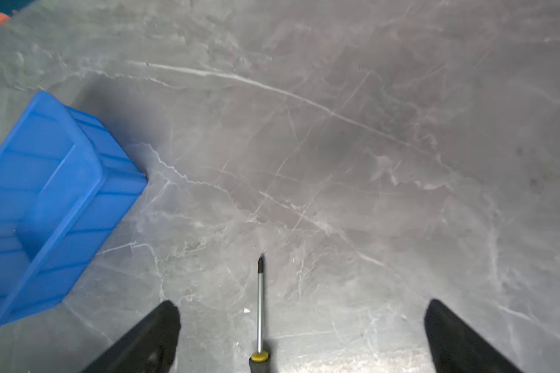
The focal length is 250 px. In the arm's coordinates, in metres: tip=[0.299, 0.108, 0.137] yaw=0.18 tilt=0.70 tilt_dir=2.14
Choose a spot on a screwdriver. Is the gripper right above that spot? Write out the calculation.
Screwdriver: pixel (259, 361)
Where the gripper would land: (340, 259)
Gap right in the picture ≈ -0.069 m
Gap up in the picture ≈ -0.079 m
Picture right, in the arm's axes = (cos(yaw), sin(yaw)) = (cos(0.18), sin(0.18)) = (0.984, 0.179)
Picture up, in the arm's axes = (-sin(yaw), cos(yaw)) = (-0.179, 0.984)
Move = gap right × picture right + gap up × picture up = -0.069 × (0.984, 0.179) + (-0.079) × (-0.179, 0.984) = (-0.054, -0.090) m
New position = tip + move = (0.299, 0.108) + (-0.054, -0.090) = (0.245, 0.018) m
Length of the move = √((-0.054)² + (-0.090)²) = 0.105 m
Lined up (within 0.02 m)? 0.105 ≥ 0.02, so no
